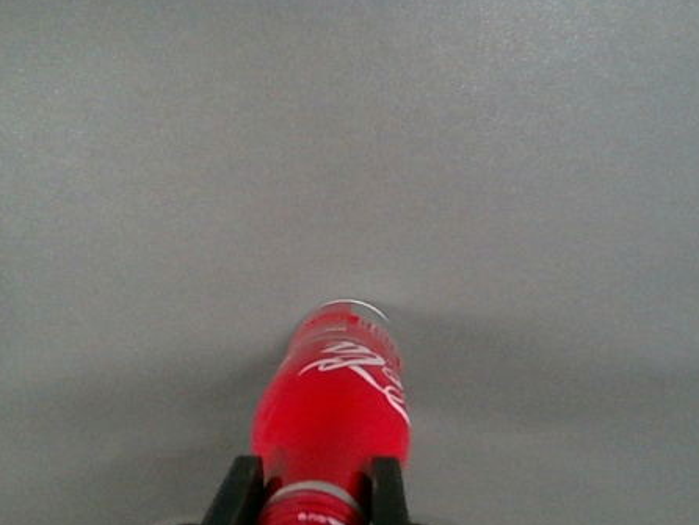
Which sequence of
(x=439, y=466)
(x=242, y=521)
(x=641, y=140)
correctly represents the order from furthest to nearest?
(x=439, y=466) > (x=641, y=140) > (x=242, y=521)

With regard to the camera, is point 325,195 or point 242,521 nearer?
point 242,521

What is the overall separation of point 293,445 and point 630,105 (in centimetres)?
22.0

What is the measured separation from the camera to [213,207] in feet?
0.94

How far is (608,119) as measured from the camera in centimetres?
27.5

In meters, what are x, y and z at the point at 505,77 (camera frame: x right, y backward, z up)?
(0.070, -0.275, 0.083)

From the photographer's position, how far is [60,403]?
0.30 meters

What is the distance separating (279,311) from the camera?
29.1cm

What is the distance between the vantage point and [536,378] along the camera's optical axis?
289 mm

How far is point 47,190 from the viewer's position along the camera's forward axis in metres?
0.29

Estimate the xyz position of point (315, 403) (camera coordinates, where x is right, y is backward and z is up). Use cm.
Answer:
(-0.9, -16.7, -3.9)

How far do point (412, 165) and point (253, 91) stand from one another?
8.1 centimetres

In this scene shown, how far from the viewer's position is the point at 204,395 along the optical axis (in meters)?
0.30

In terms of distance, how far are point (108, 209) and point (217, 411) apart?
11.1 cm

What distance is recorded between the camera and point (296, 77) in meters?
0.28

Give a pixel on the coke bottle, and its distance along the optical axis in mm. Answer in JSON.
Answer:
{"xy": [336, 400], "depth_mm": 168}

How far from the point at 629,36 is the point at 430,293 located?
144mm

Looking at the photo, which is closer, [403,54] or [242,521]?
[242,521]
